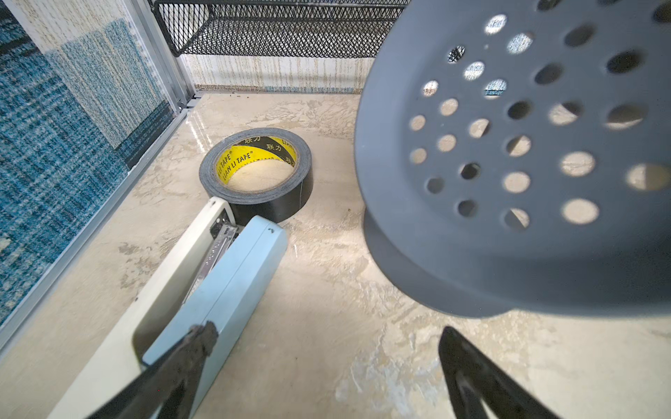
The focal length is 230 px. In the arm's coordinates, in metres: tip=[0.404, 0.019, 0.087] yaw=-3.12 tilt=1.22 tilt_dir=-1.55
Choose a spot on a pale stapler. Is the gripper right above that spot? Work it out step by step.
Pale stapler: pixel (218, 275)
Spot straight below the gripper: (326, 371)
Error right in the picture ≈ -0.069 m
Error up in the picture ≈ 0.043 m
Picture right, in the arm's axes = (cos(yaw), sin(yaw)) = (cos(-3.12), sin(-3.12)) = (-1.000, -0.022)
Picture up, in the arm's axes = (-sin(yaw), cos(yaw)) = (0.022, -1.000)
Move = error right × picture right + error up × picture up = -0.069 × (-1.000, -0.022) + 0.043 × (0.022, -1.000) = (0.070, -0.041) m
New position = tip + move = (0.404, 0.019) + (0.070, -0.041) = (0.474, -0.022) m
Distance to move = √(0.070² + (-0.041)²) = 0.081 m
Lined up (within 0.02 m)? 0.081 ≥ 0.02, so no
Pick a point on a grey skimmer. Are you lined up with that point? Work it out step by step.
Grey skimmer: pixel (526, 155)
Spot straight below the gripper: (326, 371)
Error right in the picture ≈ 0.062 m
Error up in the picture ≈ 0.029 m
Picture right, in the arm's axes = (cos(yaw), sin(yaw)) = (cos(-3.12), sin(-3.12)) = (-1.000, -0.022)
Picture up, in the arm's axes = (-sin(yaw), cos(yaw)) = (0.022, -1.000)
Move = error right × picture right + error up × picture up = 0.062 × (-1.000, -0.022) + 0.029 × (0.022, -1.000) = (-0.061, -0.030) m
New position = tip + move = (0.404, 0.019) + (-0.061, -0.030) = (0.343, -0.011) m
Distance to move = √((-0.061)² + (-0.030)²) = 0.068 m
Lined up (within 0.02 m)? 0.068 ≥ 0.02, so no
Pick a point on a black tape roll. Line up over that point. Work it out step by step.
Black tape roll: pixel (256, 170)
Spot straight below the gripper: (326, 371)
Error right in the picture ≈ -0.077 m
Error up in the picture ≈ 0.178 m
Picture right, in the arm's axes = (cos(yaw), sin(yaw)) = (cos(-3.12), sin(-3.12)) = (-1.000, -0.022)
Picture up, in the arm's axes = (-sin(yaw), cos(yaw)) = (0.022, -1.000)
Move = error right × picture right + error up × picture up = -0.077 × (-1.000, -0.022) + 0.178 × (0.022, -1.000) = (0.081, -0.176) m
New position = tip + move = (0.404, 0.019) + (0.081, -0.176) = (0.485, -0.157) m
Distance to move = √(0.081² + (-0.176)²) = 0.194 m
Lined up before the move (within 0.02 m)? 0.194 ≥ 0.02, so no
